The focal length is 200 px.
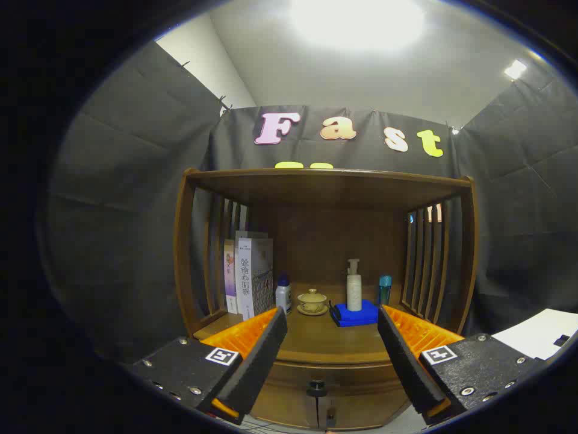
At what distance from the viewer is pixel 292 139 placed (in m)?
1.097

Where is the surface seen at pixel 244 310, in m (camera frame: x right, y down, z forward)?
(-0.120, 0.256, 0.425)

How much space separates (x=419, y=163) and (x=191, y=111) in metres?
1.486

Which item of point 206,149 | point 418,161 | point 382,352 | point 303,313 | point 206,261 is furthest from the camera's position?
point 206,149

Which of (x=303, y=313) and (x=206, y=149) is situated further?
(x=206, y=149)

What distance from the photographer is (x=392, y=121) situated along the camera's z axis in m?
1.070

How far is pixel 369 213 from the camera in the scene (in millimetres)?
595

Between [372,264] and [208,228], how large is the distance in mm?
493

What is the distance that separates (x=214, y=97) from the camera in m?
1.108

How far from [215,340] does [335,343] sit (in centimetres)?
35.6

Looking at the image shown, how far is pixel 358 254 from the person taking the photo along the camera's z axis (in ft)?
1.914

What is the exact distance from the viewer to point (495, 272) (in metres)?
0.521

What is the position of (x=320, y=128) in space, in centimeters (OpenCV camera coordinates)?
(16.3, -63.1, 109.5)

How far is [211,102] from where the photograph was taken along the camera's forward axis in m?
1.101

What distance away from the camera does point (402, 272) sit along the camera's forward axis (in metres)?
0.541

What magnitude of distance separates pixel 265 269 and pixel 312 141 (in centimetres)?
89.4

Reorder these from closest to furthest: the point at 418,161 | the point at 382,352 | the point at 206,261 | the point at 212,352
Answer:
the point at 212,352
the point at 382,352
the point at 206,261
the point at 418,161

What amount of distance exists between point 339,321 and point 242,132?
4.043ft

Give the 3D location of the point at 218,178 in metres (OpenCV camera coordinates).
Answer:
(-0.135, -0.082, 0.351)

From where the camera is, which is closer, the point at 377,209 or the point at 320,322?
the point at 320,322

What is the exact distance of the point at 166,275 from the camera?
0.800m

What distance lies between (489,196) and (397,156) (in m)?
0.629

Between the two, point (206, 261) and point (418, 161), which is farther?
point (418, 161)
